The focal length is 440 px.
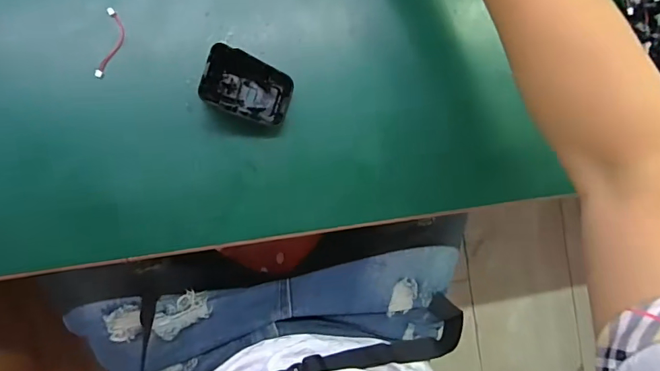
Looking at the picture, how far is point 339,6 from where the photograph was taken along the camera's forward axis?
0.362 m

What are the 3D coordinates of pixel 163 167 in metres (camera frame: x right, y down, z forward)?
(-0.130, -0.014, 0.341)

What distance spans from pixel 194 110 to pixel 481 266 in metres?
1.037

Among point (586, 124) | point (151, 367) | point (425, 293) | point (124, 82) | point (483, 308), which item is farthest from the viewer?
point (483, 308)

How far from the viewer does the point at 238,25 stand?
0.347 metres

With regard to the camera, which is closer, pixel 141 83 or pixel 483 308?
pixel 141 83

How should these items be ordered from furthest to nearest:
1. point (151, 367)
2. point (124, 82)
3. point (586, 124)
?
point (151, 367), point (124, 82), point (586, 124)

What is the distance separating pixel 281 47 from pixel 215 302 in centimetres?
27.3

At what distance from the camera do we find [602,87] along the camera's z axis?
10.64 inches

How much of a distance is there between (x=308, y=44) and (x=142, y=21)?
0.128 meters

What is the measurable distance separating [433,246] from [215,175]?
0.262 m

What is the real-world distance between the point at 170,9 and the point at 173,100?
70 millimetres

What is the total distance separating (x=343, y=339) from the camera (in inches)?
18.13

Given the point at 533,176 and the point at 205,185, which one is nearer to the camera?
the point at 205,185

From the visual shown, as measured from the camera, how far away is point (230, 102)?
33.6 cm

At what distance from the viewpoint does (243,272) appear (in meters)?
0.530

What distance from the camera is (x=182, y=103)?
341 millimetres

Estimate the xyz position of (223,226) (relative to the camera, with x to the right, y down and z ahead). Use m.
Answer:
(-0.085, 0.033, 0.351)

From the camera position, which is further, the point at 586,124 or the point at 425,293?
the point at 425,293

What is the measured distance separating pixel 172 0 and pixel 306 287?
303 mm

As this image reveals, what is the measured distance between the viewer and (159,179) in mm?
341

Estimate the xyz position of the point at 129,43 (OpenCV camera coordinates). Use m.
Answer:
(-0.153, -0.109, 0.334)

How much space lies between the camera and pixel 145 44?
13.26 inches
